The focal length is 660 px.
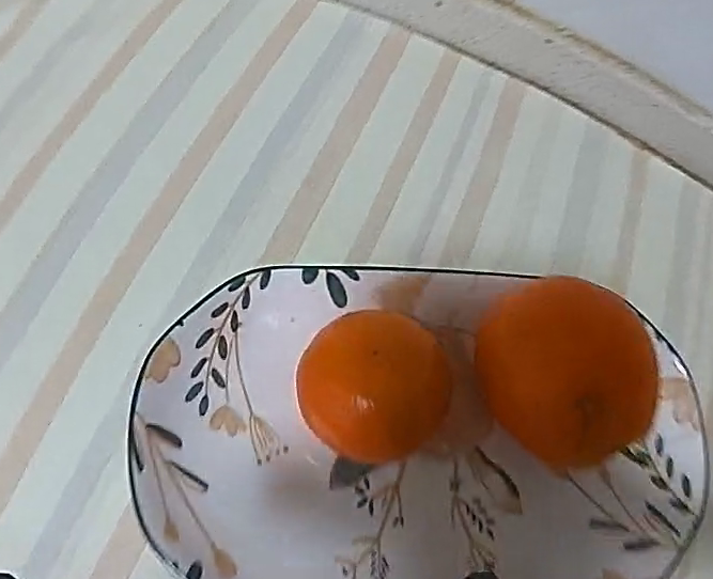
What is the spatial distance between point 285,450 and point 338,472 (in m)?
0.03

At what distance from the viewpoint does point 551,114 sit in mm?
407

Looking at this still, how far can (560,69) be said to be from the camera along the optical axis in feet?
1.30

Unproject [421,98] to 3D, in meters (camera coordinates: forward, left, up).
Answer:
(0.390, -0.042, 0.117)

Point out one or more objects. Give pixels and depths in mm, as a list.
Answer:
- floral plate (222, 469): 267 mm
- larger orange (567, 370): 244 mm

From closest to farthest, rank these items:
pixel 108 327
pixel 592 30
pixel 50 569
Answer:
pixel 50 569 → pixel 108 327 → pixel 592 30

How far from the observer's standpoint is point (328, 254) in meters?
0.33

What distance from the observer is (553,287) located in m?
0.27

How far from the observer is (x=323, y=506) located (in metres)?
0.27

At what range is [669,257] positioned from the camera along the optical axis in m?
0.38

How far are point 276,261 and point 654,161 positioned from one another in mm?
270

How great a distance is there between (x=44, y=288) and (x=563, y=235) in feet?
0.93

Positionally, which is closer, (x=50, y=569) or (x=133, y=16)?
(x=50, y=569)

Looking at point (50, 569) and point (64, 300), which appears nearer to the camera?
point (50, 569)

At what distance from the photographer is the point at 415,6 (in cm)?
39.8

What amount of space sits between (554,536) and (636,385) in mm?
87

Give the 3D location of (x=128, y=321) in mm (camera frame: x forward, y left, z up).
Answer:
(297, 107, -13)

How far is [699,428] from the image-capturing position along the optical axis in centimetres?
30.0
